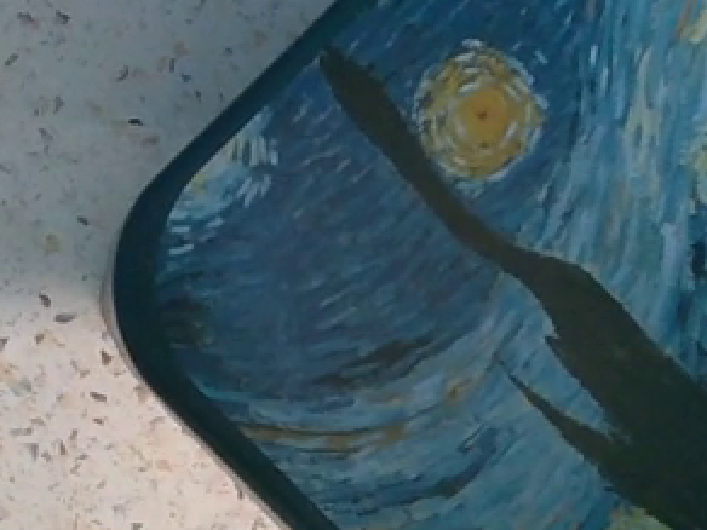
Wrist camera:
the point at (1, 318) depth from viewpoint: 5.9 in
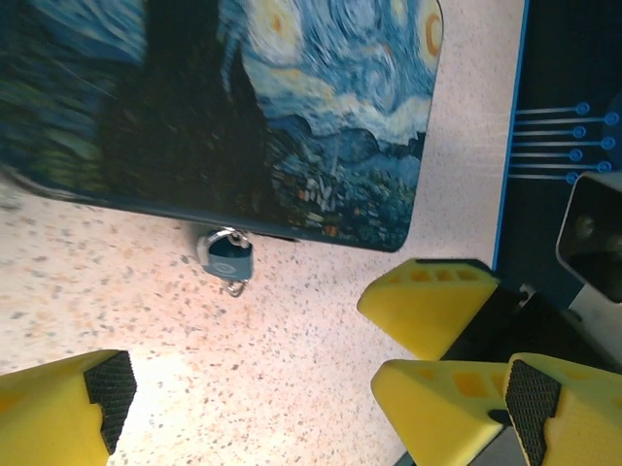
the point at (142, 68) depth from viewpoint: 3.2 in
